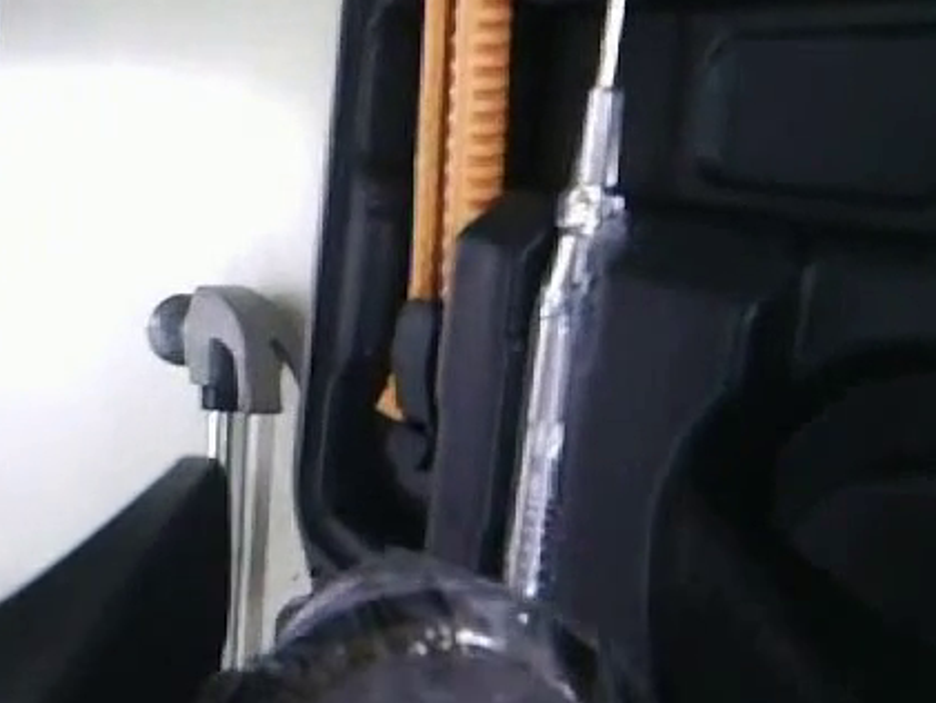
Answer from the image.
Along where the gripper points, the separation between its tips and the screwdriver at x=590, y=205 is 5.2 cm.
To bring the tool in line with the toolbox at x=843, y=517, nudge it right.
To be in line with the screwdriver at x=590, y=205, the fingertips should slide 2.4 cm right.
